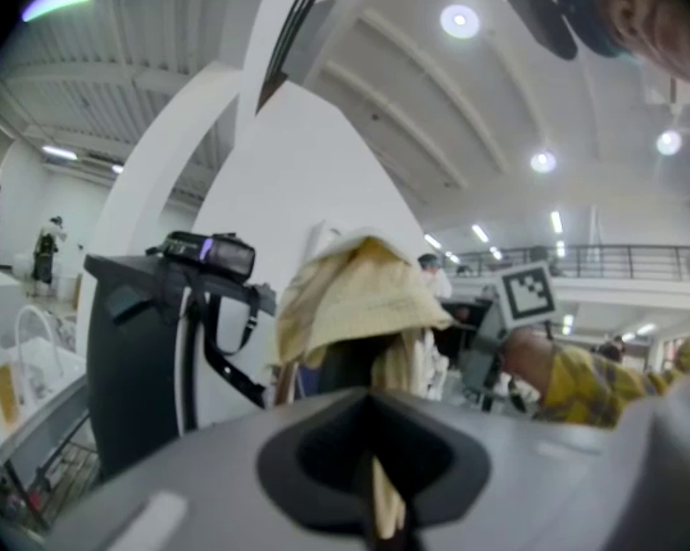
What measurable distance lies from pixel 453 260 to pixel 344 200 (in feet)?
15.947

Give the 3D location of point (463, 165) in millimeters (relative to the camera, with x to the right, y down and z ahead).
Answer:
(3034, -2969, 4226)

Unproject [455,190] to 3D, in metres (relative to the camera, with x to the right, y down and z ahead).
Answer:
(3.202, -2.589, 4.968)

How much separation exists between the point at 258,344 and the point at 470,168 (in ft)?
19.454

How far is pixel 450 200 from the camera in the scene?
16.897ft

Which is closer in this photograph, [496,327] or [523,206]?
[496,327]

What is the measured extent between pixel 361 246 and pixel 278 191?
2021 mm

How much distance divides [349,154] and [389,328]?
2677 mm

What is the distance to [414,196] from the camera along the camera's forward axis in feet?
18.746

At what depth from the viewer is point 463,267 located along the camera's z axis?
4.971 m

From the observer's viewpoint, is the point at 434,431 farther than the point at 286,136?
No

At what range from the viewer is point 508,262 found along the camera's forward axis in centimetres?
402.4

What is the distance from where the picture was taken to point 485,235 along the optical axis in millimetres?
4671

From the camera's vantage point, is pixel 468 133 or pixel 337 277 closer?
pixel 337 277

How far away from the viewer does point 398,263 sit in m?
0.208

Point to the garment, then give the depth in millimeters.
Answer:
[364,300], 184 millimeters

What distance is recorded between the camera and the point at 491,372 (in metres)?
0.176

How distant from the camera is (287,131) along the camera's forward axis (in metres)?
1.946
